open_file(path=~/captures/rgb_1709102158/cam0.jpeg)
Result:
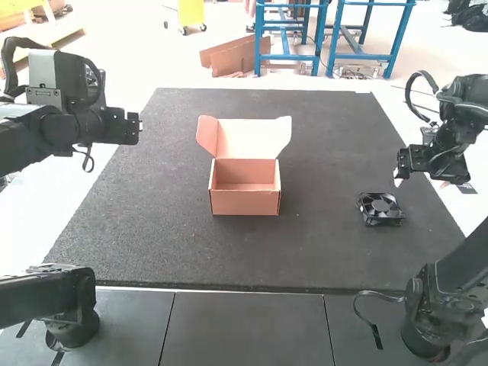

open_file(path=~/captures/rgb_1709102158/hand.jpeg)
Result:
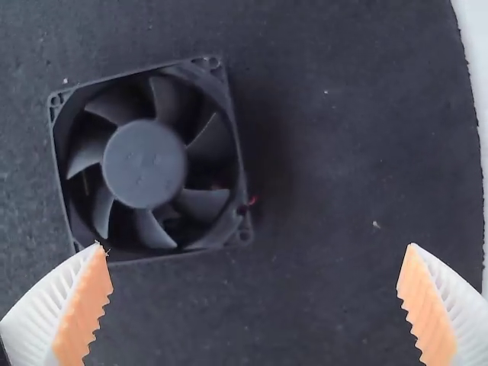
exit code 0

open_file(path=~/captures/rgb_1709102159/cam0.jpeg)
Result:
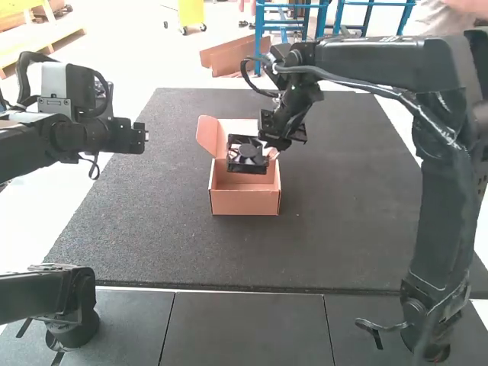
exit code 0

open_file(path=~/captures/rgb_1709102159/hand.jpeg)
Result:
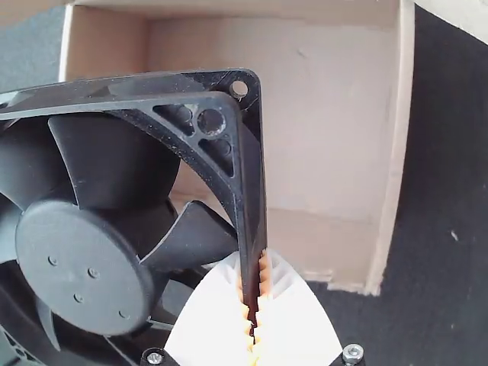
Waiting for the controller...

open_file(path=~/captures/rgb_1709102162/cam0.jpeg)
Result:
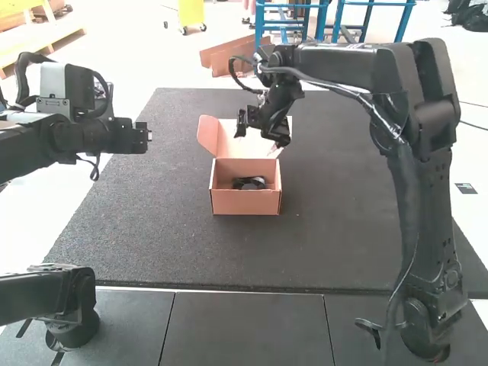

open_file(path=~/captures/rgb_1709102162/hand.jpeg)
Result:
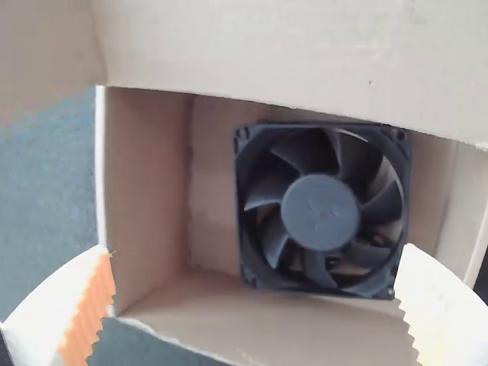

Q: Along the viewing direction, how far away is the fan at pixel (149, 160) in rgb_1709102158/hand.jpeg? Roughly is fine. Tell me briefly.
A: Maybe 195 millimetres.
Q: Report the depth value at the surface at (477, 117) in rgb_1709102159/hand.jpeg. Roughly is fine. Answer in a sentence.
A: It's roughly 221 millimetres from the lens.
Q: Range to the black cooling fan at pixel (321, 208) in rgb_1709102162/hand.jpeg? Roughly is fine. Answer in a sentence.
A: I'd estimate 217 millimetres.
